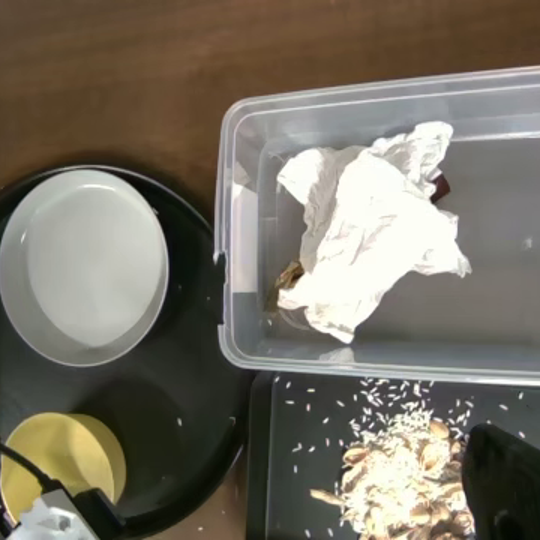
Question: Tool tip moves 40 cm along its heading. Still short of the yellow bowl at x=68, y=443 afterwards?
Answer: No

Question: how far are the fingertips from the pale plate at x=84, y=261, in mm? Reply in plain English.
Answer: The distance from the fingertips to the pale plate at x=84, y=261 is 416 mm.

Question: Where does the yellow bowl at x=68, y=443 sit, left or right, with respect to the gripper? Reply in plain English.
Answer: Relative to my fingers, the yellow bowl at x=68, y=443 is on my left.

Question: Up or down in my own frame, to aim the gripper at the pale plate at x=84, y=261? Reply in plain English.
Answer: To aim directly at the pale plate at x=84, y=261, the end effector must shift, in its own frame, down.

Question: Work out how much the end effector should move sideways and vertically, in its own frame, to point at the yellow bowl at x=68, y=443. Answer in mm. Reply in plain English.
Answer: To center the yellow bowl at x=68, y=443 on the tool axis, the gripper moves 158 mm to the left and 280 mm down.

